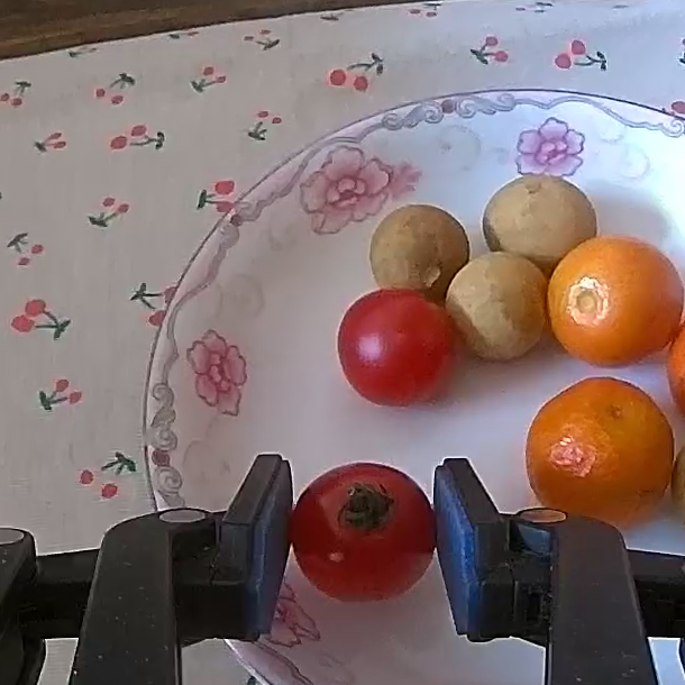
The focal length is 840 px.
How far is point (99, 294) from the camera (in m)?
0.240
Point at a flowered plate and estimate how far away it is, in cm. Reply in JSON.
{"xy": [243, 380], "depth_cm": 20.1}
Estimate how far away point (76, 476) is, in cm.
20.3
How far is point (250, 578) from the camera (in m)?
0.105
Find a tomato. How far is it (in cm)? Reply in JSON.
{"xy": [361, 527], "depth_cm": 13.8}
